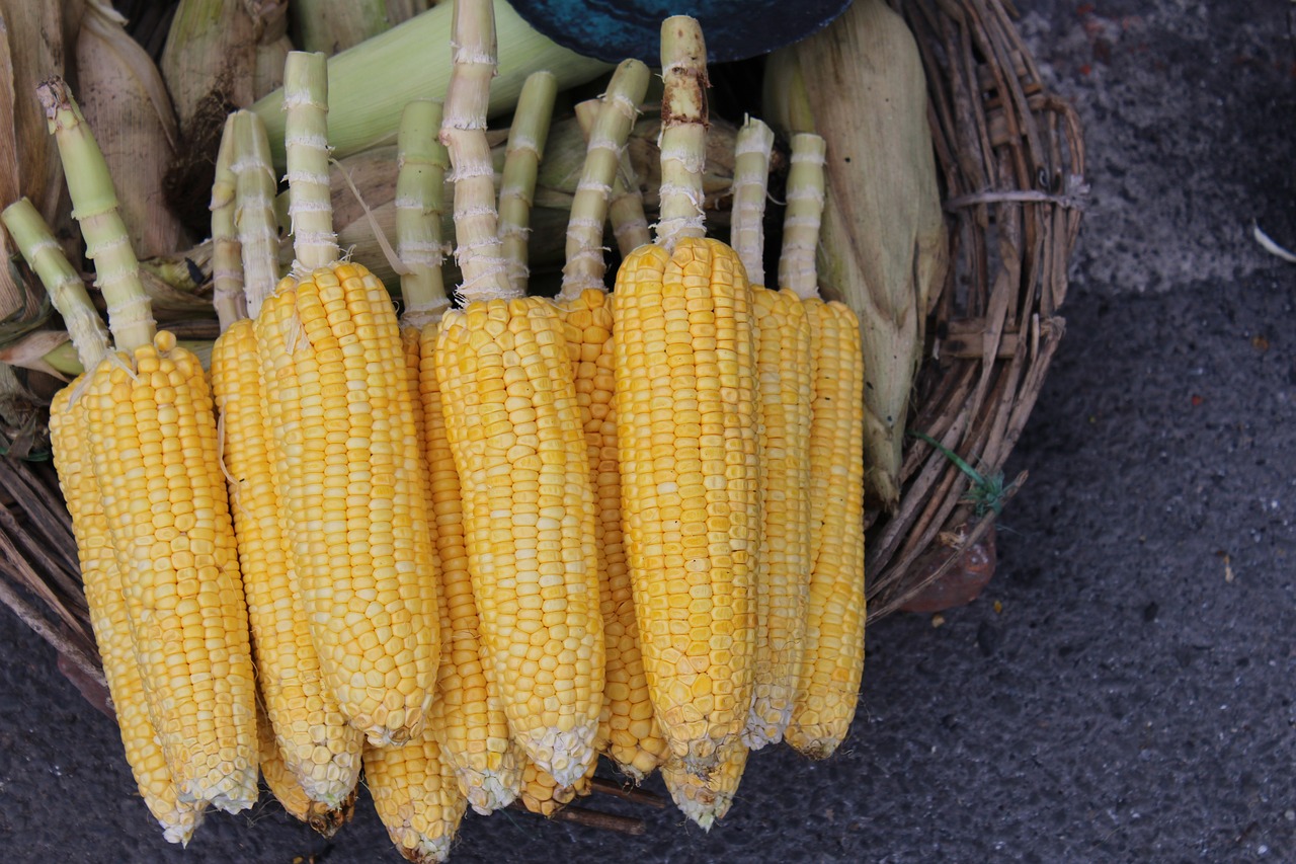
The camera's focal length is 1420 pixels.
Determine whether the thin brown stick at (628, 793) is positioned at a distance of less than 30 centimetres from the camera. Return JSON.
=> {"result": false}
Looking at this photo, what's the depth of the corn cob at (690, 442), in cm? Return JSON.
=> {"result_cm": 47.3}
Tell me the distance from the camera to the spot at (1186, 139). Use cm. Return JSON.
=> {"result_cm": 78.7}
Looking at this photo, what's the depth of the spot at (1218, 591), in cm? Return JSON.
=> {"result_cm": 74.5}
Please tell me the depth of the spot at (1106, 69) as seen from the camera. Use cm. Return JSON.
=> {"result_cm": 79.1}
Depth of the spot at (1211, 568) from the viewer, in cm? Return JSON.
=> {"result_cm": 74.7}
